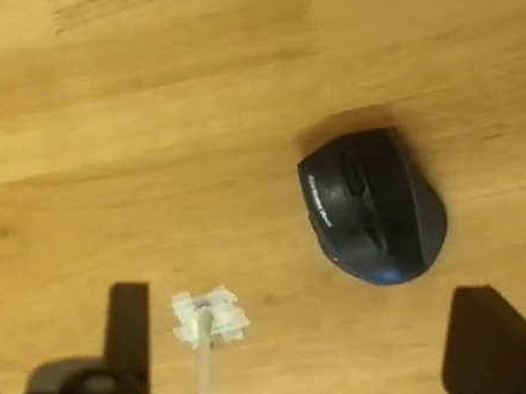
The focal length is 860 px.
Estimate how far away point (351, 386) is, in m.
0.58
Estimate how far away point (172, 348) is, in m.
0.58
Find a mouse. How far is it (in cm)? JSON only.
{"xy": [378, 215], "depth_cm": 47.4}
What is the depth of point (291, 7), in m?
0.45
